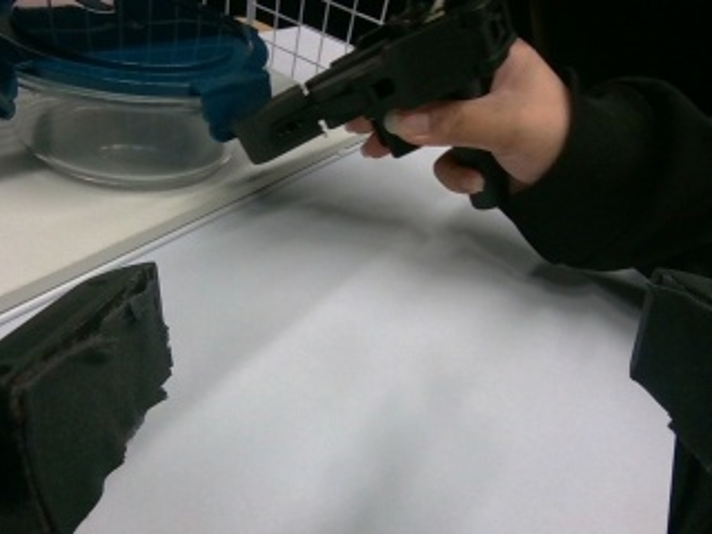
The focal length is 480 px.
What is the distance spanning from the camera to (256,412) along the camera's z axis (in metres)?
0.196

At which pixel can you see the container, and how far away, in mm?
(125, 101), 218 mm

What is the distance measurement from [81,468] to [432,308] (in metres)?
0.221

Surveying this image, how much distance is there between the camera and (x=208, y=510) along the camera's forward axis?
164 mm

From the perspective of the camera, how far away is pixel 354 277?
27.4 cm

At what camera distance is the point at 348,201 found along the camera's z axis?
33.4 cm

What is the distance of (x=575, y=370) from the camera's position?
26.1 centimetres

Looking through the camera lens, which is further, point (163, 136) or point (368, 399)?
point (163, 136)

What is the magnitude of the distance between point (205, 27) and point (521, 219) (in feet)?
0.708

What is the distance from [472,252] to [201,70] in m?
0.199

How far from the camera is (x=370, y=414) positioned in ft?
0.684

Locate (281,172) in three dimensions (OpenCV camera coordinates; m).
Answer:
(-0.050, -0.063, 0.321)

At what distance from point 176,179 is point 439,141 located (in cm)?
14.5

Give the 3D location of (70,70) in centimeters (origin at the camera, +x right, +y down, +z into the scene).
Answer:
(-12.4, -8.6, 20.6)

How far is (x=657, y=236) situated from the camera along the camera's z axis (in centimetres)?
26.1

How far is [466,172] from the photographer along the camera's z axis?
0.899 ft

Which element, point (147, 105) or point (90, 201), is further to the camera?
point (90, 201)

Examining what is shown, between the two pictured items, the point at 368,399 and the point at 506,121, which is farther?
the point at 506,121
